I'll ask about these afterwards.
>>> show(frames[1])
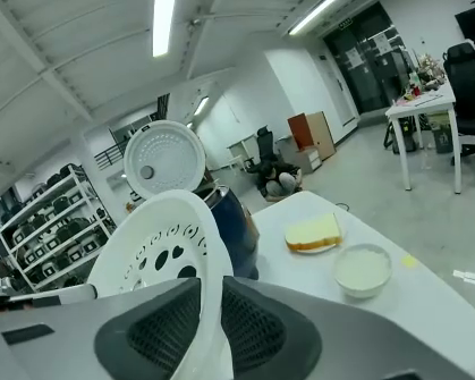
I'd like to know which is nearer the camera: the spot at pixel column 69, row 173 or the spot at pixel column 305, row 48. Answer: the spot at pixel column 69, row 173
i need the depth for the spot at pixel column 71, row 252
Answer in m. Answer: about 1.96 meters
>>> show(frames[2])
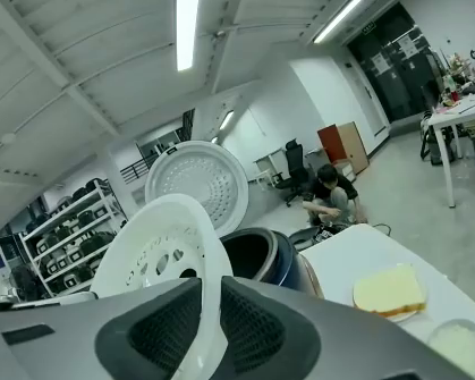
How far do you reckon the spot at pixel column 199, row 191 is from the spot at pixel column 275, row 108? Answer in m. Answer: about 3.72 meters
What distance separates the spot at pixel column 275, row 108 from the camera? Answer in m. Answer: about 3.55 meters
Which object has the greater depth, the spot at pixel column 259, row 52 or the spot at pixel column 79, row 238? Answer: the spot at pixel column 259, row 52
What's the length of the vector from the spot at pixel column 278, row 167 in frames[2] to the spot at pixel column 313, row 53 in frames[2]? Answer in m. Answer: about 2.59 meters
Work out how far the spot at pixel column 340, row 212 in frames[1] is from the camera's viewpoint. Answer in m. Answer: about 0.46 meters
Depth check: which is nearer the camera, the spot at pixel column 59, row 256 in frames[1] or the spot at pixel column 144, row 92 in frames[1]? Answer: the spot at pixel column 59, row 256 in frames[1]
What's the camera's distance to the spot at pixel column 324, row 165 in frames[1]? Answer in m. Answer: about 2.94 meters
